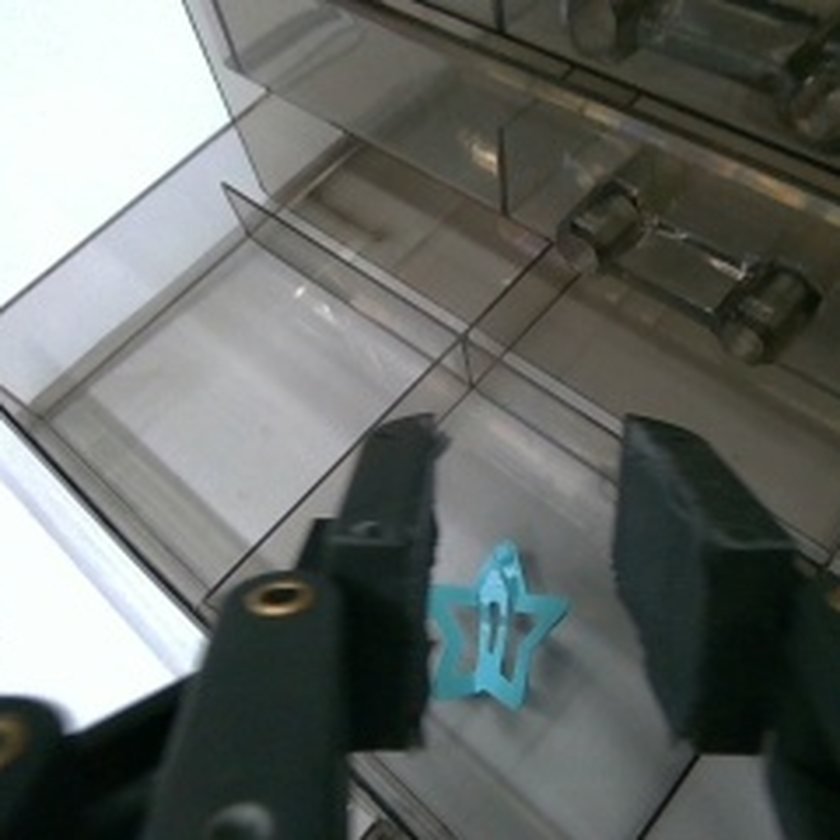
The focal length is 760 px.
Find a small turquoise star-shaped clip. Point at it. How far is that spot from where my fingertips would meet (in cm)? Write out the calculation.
Where the fingertips would meet: at (510, 464), depth ~ 11.2 cm
Small turquoise star-shaped clip: at (498, 600), depth ~ 13.2 cm
Ahead = object depth - fingertip depth = 13.2 - 11.2 = 2.0 cm
Right of the fingertips ~ 0.0 cm
Down from the fingertips ~ 2.5 cm
Distance = sqrt(ahead**2 + right**2 + down**2) = sqrt(2.0**2 + 0.0**2 + 2.5**2) = 3.2 cm
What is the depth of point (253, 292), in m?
0.178
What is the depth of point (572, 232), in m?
0.107
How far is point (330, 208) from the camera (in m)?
0.189
